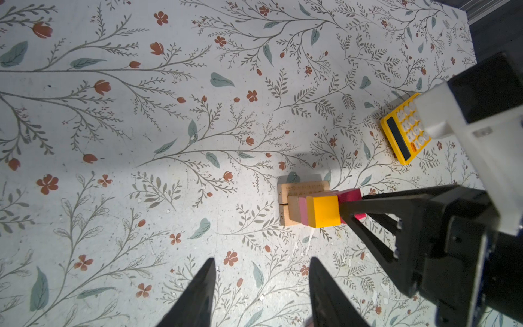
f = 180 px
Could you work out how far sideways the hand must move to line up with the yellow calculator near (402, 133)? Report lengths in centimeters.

25.0 cm to the right, roughly.

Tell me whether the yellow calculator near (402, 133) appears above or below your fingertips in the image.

In the image, the yellow calculator near (402, 133) is above the fingertips.

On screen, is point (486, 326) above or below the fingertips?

In the shot, point (486, 326) is below the fingertips.

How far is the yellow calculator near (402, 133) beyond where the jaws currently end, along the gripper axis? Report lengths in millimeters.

The yellow calculator near (402, 133) is 246 mm ahead.

